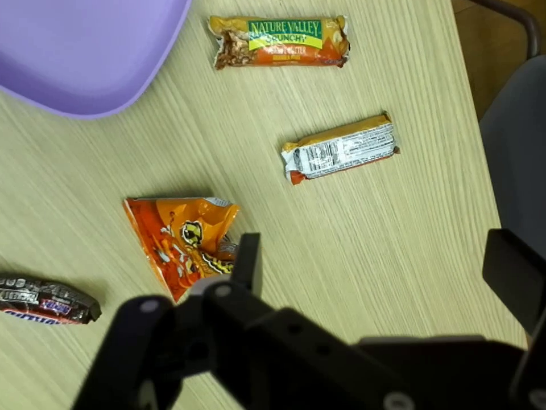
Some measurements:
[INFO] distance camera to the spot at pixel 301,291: 50.3 centimetres
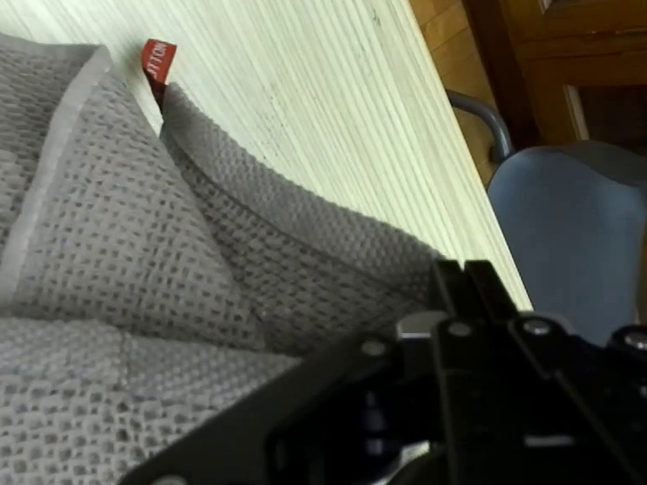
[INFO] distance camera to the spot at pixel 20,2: 26.8 centimetres
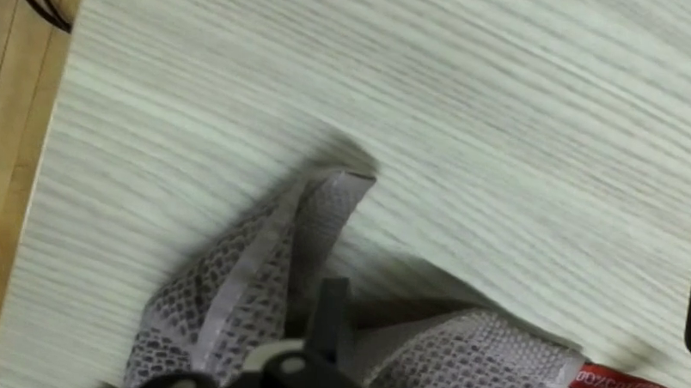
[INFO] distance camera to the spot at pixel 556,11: 20.4 centimetres
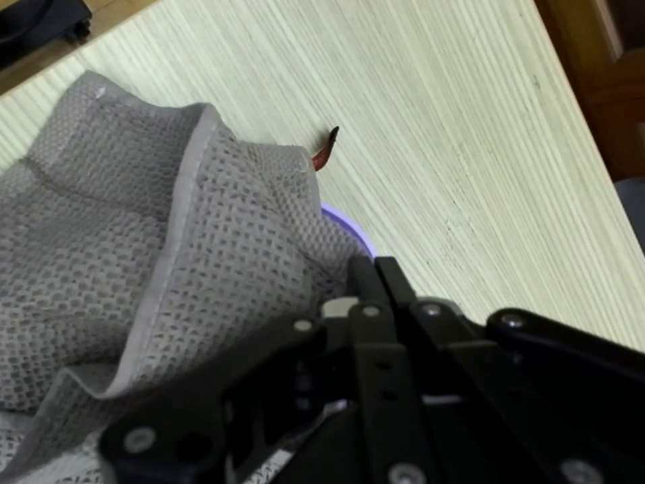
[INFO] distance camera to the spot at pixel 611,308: 43.0 centimetres
